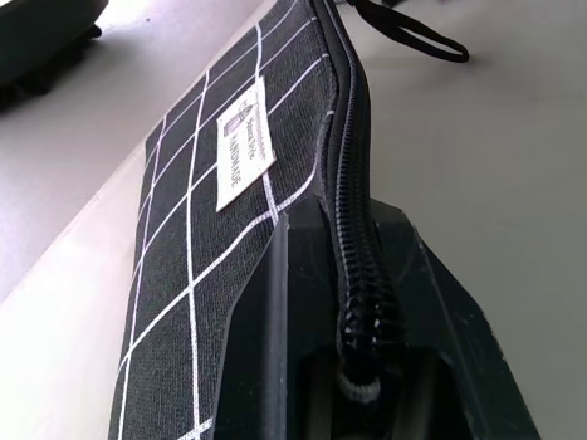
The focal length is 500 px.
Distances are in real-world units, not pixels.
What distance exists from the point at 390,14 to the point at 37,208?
0.205 metres

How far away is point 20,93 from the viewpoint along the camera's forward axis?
39.6 cm

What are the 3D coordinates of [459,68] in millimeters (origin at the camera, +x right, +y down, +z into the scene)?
(71, -65, 210)

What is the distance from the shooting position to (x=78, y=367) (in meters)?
0.179

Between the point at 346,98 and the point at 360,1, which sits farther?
the point at 360,1

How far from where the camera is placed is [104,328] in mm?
187

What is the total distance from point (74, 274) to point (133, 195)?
0.046 meters

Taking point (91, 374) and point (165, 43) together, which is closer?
point (91, 374)

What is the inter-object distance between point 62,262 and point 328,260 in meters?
0.189

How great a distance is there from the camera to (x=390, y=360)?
2.45 inches

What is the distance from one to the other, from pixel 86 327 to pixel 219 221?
0.082 m

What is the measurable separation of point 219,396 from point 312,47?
0.403 ft

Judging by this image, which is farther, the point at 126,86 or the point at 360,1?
the point at 126,86

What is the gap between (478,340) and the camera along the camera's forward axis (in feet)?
0.210

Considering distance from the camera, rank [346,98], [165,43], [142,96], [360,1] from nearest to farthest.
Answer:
1. [346,98]
2. [360,1]
3. [142,96]
4. [165,43]

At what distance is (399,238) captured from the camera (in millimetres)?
75

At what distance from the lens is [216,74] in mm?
216

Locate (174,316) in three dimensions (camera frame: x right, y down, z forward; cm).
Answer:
(-3.4, 2.8, 14.4)

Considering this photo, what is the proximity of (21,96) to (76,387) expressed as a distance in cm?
31.4

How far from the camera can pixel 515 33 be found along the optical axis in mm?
212

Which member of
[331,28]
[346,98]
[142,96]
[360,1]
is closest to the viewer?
[346,98]

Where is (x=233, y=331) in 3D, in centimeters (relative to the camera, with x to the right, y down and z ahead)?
(-0.8, 1.5, 6.6)

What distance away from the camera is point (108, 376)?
170 millimetres
